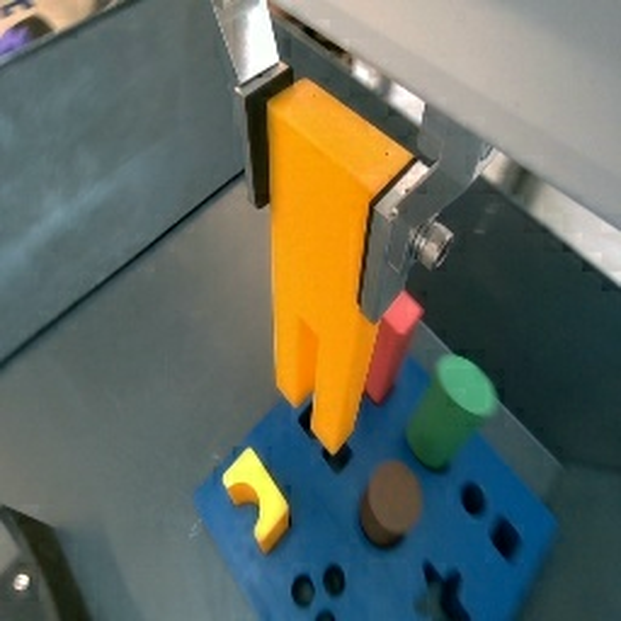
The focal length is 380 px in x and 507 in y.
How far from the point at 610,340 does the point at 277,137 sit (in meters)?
0.34

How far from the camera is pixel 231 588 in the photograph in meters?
0.35

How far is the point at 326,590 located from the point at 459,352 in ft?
0.83

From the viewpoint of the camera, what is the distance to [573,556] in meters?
0.33

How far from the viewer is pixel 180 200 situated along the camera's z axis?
0.52m

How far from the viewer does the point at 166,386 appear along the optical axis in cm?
42.9

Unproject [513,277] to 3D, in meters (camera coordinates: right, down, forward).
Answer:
(0.207, -0.024, 0.371)

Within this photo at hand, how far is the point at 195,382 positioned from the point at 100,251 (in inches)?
7.19

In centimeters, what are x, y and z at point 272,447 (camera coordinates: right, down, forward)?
(-2.9, 9.6, 35.3)

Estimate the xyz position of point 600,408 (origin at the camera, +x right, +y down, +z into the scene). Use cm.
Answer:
(27.7, 6.9, 35.0)

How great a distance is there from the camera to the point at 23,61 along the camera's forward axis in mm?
433

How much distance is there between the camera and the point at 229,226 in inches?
20.74

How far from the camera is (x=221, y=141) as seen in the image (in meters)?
0.55

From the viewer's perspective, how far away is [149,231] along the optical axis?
505 mm

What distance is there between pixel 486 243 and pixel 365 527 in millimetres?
238

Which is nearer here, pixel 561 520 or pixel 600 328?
pixel 600 328

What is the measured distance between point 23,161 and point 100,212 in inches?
3.47

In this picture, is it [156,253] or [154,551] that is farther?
[156,253]

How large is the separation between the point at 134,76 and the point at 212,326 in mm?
268

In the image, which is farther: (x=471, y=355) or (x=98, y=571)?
(x=471, y=355)

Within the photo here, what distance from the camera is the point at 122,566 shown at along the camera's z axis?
35.4 centimetres

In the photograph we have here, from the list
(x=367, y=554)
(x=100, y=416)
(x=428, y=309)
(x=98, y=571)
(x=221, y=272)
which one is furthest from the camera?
(x=221, y=272)

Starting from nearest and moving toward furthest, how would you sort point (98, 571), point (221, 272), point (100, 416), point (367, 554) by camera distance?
point (367, 554) → point (98, 571) → point (100, 416) → point (221, 272)
